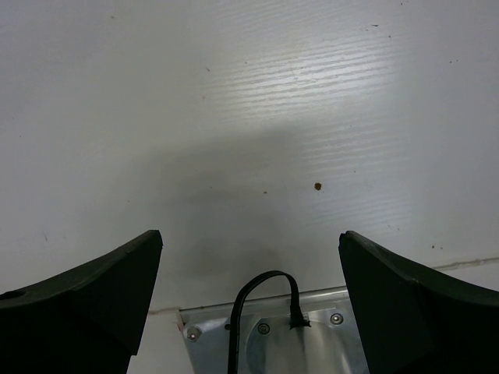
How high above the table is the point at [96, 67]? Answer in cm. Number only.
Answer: 0.0
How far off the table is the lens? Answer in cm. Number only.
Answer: 23.1
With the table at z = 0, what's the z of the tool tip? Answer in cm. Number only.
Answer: 9.1
